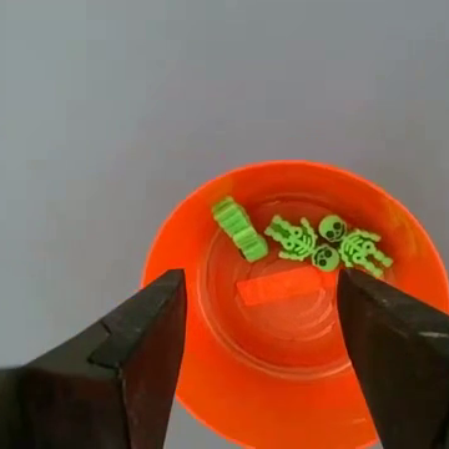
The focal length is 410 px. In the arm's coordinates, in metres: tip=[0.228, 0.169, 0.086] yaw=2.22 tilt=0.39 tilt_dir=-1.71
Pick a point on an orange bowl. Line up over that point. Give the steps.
Orange bowl: at (301, 299)
Where the gripper would land: (294, 249)
Gap right in the image ≈ 0.003 m
Gap up in the image ≈ -0.026 m
Image right, in the arm's axes = (cos(yaw), sin(yaw)) = (cos(2.22), sin(2.22)) = (-0.605, 0.797)
Image up, in the arm's axes = (-sin(yaw), cos(yaw)) = (-0.797, -0.605)
Move = gap right * image right + gap up * image up = 0.003 * (-0.605, 0.797) + (-0.026) * (-0.797, -0.605) = (0.019, 0.018) m
Goal = tip + move = (0.228, 0.169) + (0.019, 0.018) = (0.247, 0.187) m
Distance to move = sqrt(0.019^2 + 0.018^2) = 0.026 m
Already lined up (within 0.02 m)? 0.026 >= 0.02, so no
